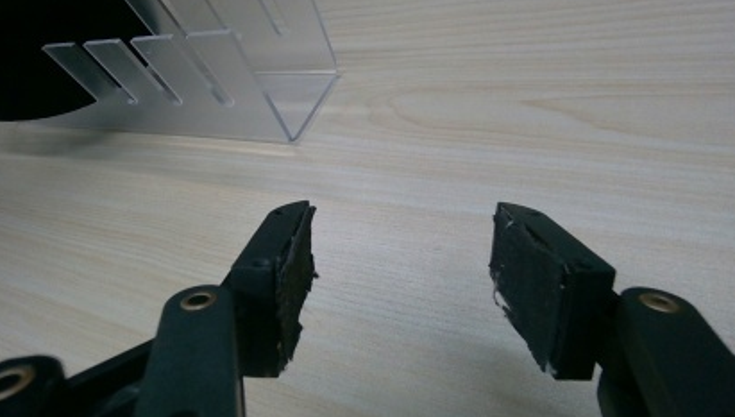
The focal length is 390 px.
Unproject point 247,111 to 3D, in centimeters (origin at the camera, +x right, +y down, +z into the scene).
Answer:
(-6.3, -5.1, 20.6)

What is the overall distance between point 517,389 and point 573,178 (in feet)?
0.285

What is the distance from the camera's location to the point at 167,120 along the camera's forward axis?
0.242 m

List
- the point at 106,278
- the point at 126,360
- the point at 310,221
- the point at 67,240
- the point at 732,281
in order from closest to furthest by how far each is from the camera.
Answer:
the point at 126,360
the point at 310,221
the point at 732,281
the point at 106,278
the point at 67,240

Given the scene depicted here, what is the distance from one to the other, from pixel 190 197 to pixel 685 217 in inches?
8.79

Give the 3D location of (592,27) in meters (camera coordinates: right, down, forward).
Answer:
(0.123, -0.099, 0.210)

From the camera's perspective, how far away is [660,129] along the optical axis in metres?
0.161

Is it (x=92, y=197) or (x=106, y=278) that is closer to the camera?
(x=106, y=278)

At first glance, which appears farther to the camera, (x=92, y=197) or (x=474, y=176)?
(x=92, y=197)

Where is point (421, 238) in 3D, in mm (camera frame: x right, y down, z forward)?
(22, 12, 159)

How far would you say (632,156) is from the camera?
0.157 metres

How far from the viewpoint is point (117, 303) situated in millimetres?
181

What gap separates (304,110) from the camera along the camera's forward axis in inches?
9.04

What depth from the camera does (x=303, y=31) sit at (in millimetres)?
229

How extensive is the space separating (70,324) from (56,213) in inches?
3.66

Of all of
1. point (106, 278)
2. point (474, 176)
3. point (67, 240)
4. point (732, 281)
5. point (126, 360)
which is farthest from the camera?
point (67, 240)

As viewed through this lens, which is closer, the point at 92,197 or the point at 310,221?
the point at 310,221

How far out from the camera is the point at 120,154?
0.259m

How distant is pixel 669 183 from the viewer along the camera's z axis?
0.145 meters

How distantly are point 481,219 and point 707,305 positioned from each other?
7.4 centimetres

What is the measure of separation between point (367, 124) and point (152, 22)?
0.178m

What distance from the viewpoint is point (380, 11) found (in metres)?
0.282
